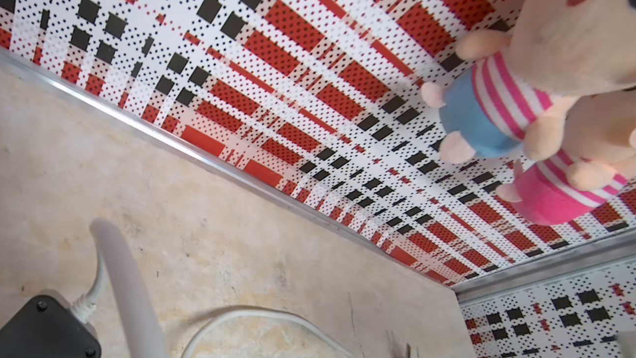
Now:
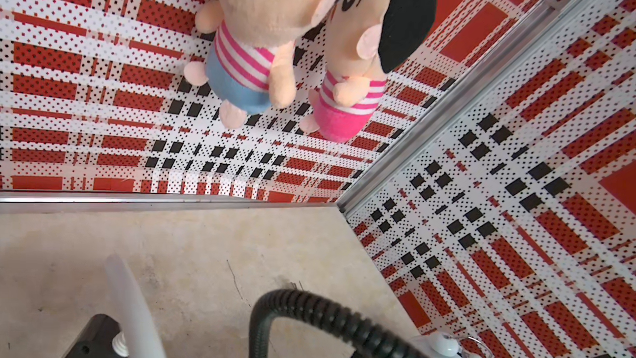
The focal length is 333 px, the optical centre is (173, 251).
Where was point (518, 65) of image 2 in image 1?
out of view
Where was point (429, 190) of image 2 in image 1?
[574, 318]
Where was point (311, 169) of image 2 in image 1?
[448, 242]
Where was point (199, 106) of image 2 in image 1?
[389, 131]
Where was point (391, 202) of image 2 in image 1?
[518, 312]
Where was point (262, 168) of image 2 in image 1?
[403, 220]
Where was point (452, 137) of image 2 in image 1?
[628, 274]
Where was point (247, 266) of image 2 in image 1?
[365, 307]
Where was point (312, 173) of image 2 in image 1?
[447, 246]
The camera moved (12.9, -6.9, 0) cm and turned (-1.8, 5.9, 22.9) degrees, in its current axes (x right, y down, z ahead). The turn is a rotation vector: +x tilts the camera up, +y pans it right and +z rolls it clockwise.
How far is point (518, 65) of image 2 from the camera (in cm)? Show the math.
Same point in image 1: out of view, so can't triangulate
Estimated depth ~ 54.1 cm
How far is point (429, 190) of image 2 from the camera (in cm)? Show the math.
Same point in image 1: (574, 318)
Lens distortion: small
Without the rotation = (574, 318) rotated by (1.8, -5.9, -22.9) degrees = (493, 163)
Parallax in x = 493 - 429 = 64 px
Pixels from centre = 493 - 173 = 320 px
Depth = (focal length * move right - pixels from centre * move ahead) / parallax = (333 * 12.9 - 320 * 0) / 64 = (4295.7 - 0) / 64 = 4295.7 / 64 = 67.1 cm
